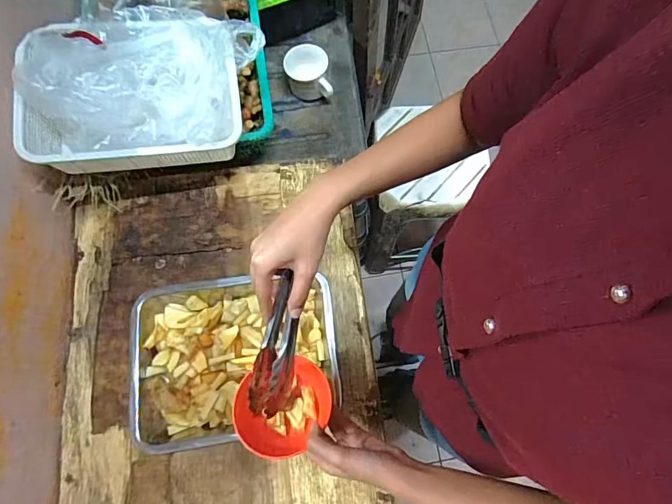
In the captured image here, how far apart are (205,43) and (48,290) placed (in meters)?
0.418

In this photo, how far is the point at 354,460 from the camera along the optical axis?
436mm

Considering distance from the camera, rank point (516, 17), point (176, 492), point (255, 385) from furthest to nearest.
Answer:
point (516, 17)
point (176, 492)
point (255, 385)

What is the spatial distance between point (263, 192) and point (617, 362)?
1.958 feet

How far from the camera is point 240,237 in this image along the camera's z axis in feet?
2.273

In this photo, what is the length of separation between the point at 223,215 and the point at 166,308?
17.1 centimetres

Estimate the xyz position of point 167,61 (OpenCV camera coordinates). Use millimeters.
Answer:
(-243, -277, 637)

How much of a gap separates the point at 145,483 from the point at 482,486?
449 millimetres

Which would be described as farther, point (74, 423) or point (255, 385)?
point (74, 423)

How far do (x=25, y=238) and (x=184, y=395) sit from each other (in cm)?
31.0

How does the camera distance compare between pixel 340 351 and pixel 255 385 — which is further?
pixel 340 351

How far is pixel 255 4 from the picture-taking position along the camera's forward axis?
32.20 inches

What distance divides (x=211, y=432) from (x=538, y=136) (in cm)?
55.0

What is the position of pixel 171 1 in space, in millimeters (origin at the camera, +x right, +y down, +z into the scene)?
(-259, -399, 697)

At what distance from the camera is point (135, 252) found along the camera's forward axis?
0.694 m

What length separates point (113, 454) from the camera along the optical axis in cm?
60.7

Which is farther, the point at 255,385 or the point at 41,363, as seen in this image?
the point at 41,363

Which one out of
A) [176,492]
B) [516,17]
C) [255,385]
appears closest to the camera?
[255,385]

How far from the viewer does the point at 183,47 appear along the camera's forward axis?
0.633m

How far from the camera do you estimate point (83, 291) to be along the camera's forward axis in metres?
0.672

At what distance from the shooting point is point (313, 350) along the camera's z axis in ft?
2.003

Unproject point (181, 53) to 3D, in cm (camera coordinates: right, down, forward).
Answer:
(-22.1, -28.8, 63.4)

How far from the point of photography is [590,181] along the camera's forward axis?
0.681ft
